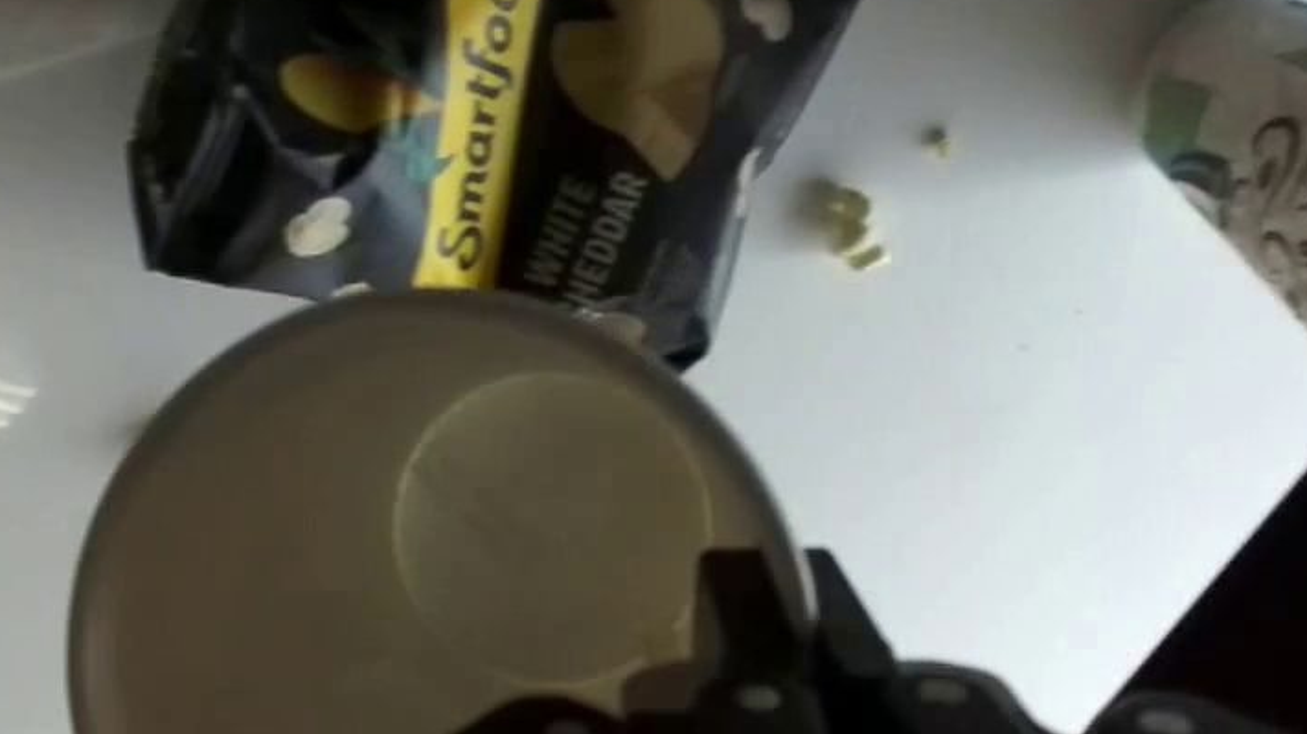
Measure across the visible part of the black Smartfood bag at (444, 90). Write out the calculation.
True size ≈ 15.3 cm
Edge pixels: (177, 9), (749, 184)
Size in the image = √((749 − 177)² + (184 − 9)²) = 598 px
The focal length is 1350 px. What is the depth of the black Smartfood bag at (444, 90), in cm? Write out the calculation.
Depth = focal length × true size ÷ size in the image = 1350 × 15.3 ÷ 598 = 34.5 cm
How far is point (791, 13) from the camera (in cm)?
35.2
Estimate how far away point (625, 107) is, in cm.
34.4
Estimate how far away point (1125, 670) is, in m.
0.652
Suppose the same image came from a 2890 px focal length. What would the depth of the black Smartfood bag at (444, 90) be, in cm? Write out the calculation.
Depth = focal length × true size ÷ size in the image = 2890 × 15.3 ÷ 598 = 73.9 cm
